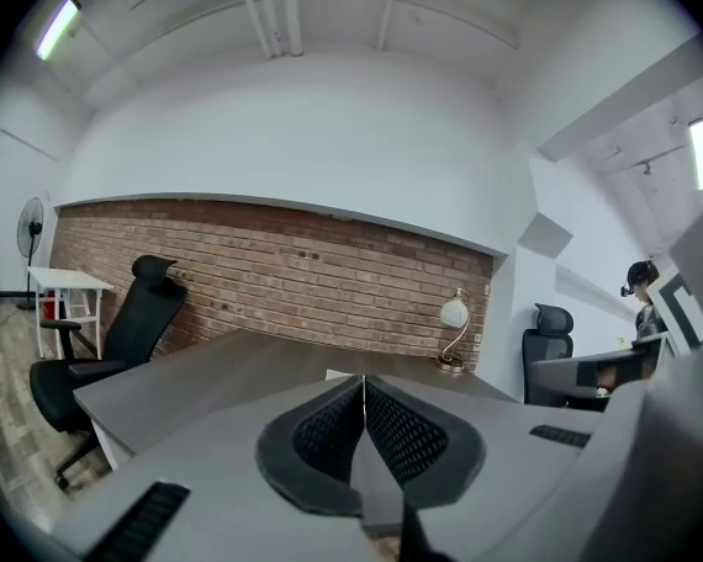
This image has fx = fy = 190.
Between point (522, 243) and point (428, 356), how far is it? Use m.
0.862 m
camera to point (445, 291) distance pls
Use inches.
38.9 in
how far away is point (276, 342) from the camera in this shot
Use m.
0.839 m
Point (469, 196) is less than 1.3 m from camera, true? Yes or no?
yes
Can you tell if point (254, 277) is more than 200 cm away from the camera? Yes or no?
no
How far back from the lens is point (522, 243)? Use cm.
81.9 cm
